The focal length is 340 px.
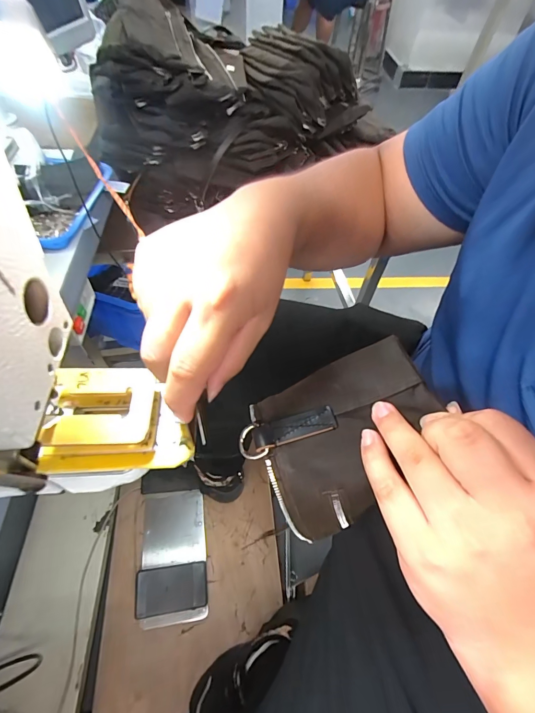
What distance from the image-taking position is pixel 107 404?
9.04 inches

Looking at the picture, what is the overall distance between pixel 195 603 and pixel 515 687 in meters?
0.745

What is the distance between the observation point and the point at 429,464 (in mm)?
173

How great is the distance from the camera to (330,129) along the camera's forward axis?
642 millimetres

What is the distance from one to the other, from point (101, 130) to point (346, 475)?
2.261ft

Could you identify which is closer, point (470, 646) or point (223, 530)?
point (470, 646)

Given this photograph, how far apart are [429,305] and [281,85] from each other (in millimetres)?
1207

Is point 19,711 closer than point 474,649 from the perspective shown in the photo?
No

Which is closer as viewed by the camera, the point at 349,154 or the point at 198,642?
the point at 349,154

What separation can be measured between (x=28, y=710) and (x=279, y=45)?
4.463ft

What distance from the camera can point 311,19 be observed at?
2045 mm

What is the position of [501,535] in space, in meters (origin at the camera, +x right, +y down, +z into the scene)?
(0.106, 0.081, 0.154)

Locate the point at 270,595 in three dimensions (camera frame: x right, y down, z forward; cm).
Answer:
(0.7, 54.8, 77.8)

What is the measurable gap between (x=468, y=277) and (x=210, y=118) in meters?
0.571

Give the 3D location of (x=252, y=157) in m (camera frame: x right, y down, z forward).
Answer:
(-0.028, -0.376, 0.641)

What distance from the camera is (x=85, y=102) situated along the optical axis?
67.5 centimetres

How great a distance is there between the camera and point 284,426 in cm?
22.3

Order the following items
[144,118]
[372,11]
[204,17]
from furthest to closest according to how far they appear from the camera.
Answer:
[372,11] > [204,17] > [144,118]

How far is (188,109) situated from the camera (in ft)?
1.918

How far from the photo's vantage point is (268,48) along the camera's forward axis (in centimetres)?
63.8

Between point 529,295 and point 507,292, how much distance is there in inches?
0.60

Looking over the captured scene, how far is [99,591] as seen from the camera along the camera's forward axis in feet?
2.615

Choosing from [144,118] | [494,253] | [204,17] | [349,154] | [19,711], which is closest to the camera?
[494,253]
